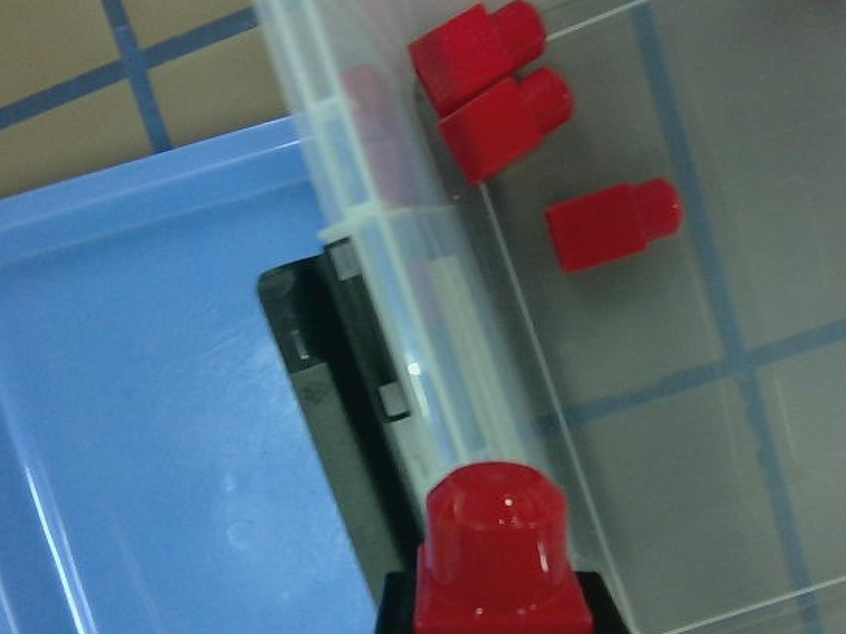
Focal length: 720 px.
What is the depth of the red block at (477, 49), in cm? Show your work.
Physical size ≈ 5.8 cm
Opposite edges: (421, 83), (537, 14)
Apparent size = √((537 - 421)² + (83 - 14)²) = 135 px
Depth = focal length × physical size / apparent size = 720 × 5.8 / 135 = 30.9 cm
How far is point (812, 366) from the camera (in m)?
0.36
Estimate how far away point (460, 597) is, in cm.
12.7
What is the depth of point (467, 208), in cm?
35.2
